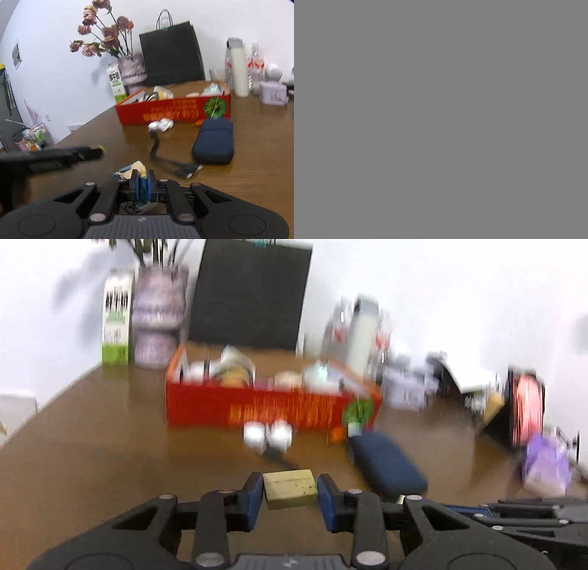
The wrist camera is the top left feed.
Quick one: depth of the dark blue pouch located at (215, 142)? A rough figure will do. 228 millimetres
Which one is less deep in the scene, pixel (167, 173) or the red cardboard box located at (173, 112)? Pixel (167, 173)
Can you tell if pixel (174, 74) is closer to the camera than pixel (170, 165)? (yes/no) No
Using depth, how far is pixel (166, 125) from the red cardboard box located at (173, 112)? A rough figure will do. 41 millimetres
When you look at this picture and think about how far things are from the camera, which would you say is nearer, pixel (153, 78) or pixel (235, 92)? Pixel (235, 92)
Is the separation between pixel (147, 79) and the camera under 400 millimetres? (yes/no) No
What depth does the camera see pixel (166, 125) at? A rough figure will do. 368 millimetres
